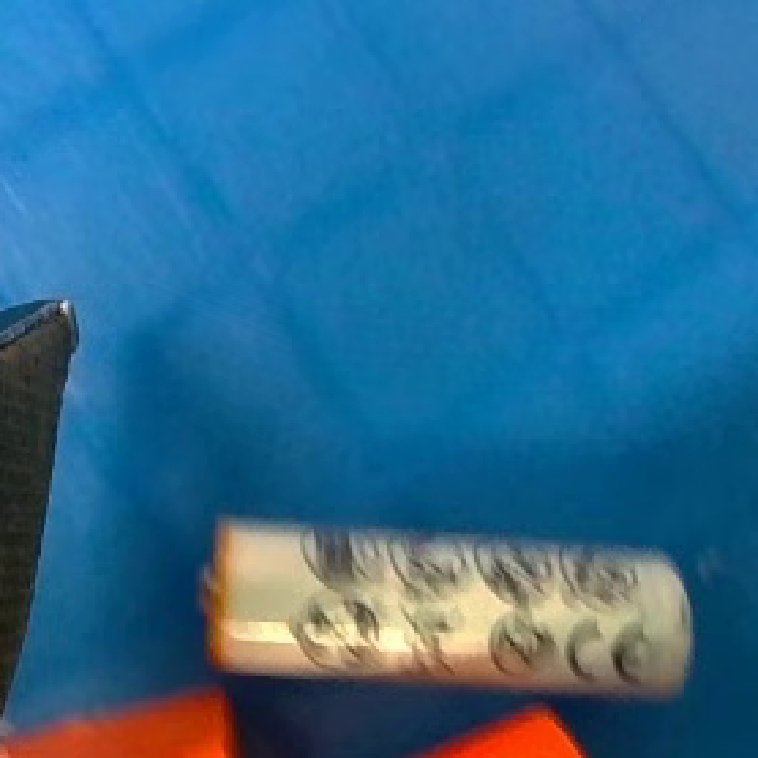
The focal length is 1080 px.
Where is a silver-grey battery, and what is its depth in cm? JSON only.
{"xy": [453, 601], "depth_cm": 10.7}
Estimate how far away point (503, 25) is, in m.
0.14
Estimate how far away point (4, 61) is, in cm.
13.1
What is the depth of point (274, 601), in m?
0.10
